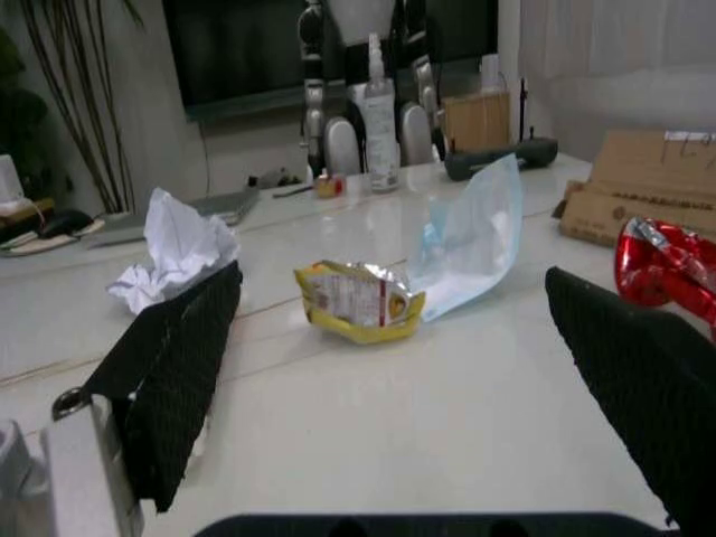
<question>Okay, the tissue located at 190,246 versus the yellow wrapper: which one's closer to the camera?</question>
<answer>the yellow wrapper</answer>
<question>length the yellow wrapper please
(in mm)</question>
<answer>about 100 millimetres</answer>
